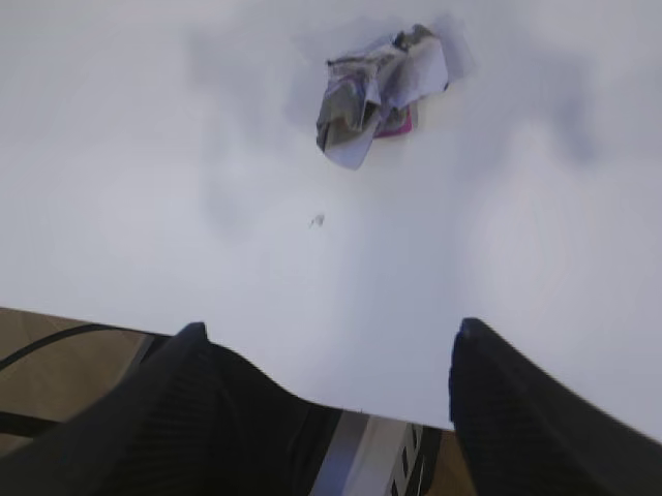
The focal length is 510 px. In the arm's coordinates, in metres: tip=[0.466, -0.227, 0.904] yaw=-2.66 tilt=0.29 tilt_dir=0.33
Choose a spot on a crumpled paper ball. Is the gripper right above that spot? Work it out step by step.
Crumpled paper ball: at (374, 92)
Going straight down, the gripper lands at: (396, 195)
Offset right in the image: about -0.005 m
Offset up in the image: about 0.046 m
Image right, in the arm's axes = (cos(yaw), sin(yaw)) = (cos(-2.66), sin(-2.66)) = (-0.886, -0.463)
Image up, in the arm's axes = (-sin(yaw), cos(yaw)) = (0.463, -0.886)
Move = offset right * image right + offset up * image up = -0.005 * (-0.886, -0.463) + 0.046 * (0.463, -0.886) = (0.026, -0.038) m
Goal = tip + move = (0.466, -0.227) + (0.026, -0.038) = (0.492, -0.265) m
Length of the move = sqrt(0.026^2 + (-0.038)^2) = 0.046 m
Lined up (within 0.02 m)? 0.046 >= 0.02, so no
